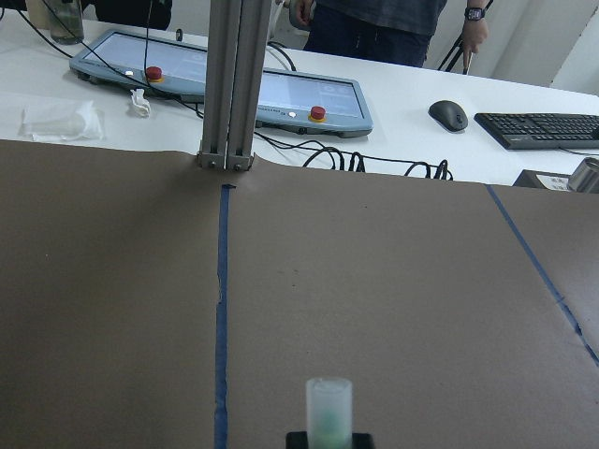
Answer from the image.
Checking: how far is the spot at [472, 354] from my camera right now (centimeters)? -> Depth: 43.8cm.
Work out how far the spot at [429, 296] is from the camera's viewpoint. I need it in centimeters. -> 48.3cm or so.
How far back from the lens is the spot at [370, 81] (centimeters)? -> Somewhere near 113.0cm.
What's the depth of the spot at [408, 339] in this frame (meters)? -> That's 0.436m.
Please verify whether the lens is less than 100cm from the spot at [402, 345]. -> yes
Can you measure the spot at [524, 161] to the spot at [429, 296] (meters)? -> Straight line: 0.651m.
